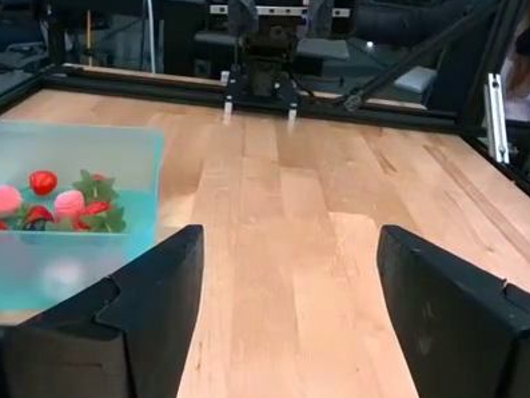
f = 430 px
Measure the gap from the fingertips to the small red cherry tomato @ x=43, y=178.
Answer: 39.1cm
How far are the fingers' ends from the red strawberry @ x=38, y=213?
Answer: 32.3cm
